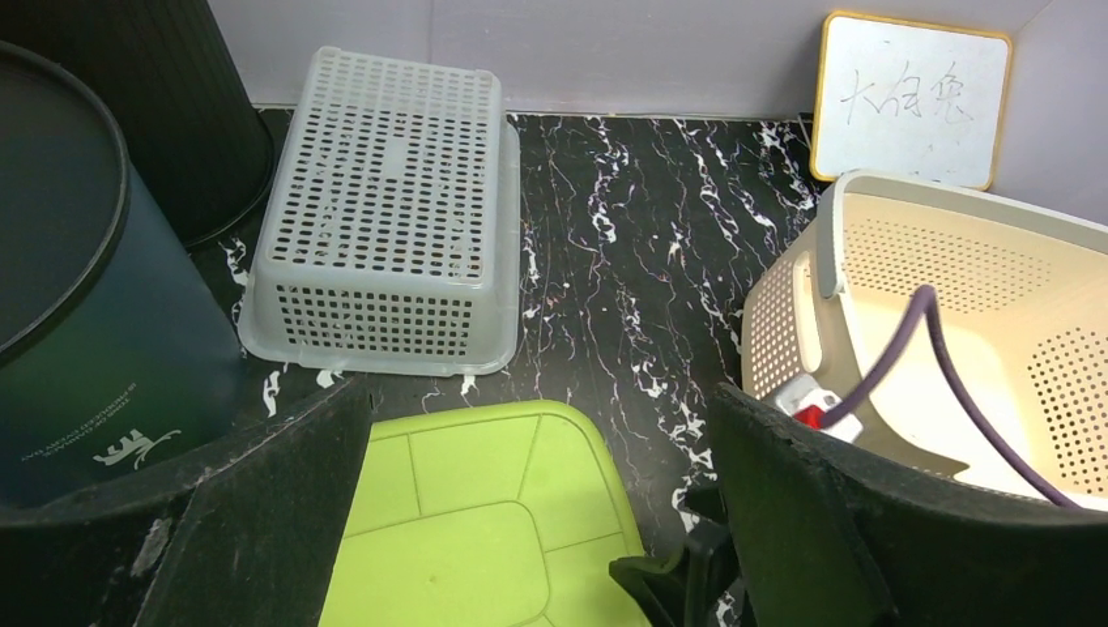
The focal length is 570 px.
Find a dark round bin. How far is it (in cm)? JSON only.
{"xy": [120, 362], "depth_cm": 31.5}
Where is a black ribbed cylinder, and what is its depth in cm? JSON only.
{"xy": [140, 46], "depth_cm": 39.9}
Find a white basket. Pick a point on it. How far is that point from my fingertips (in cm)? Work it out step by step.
Where the fingertips would meet: at (536, 390), depth ≈ 14.9 cm
White basket: at (382, 288), depth ≈ 46.9 cm
Forward = object depth − fingertip depth = 46.9 − 14.9 = 32.0 cm
Right of the fingertips ≈ -13.2 cm
Down from the fingertips ≈ -4.5 cm
Distance = √(forward² + right² + down²) = √(32.0² + (-13.2)² + (-4.5)²) = 34.9 cm
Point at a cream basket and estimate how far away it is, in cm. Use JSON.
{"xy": [902, 234], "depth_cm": 57.3}
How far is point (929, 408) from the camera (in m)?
0.628
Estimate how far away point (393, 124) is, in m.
0.544
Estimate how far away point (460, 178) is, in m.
0.531
